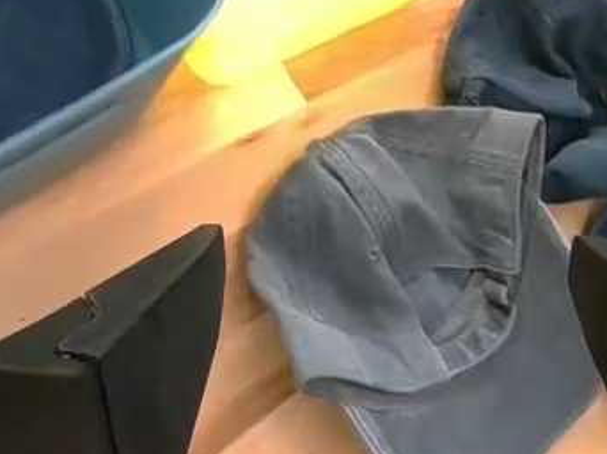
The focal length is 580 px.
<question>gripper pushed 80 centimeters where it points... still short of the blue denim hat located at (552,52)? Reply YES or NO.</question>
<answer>NO</answer>
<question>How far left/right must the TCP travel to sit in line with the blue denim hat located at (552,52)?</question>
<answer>right: 11.9 centimeters</answer>
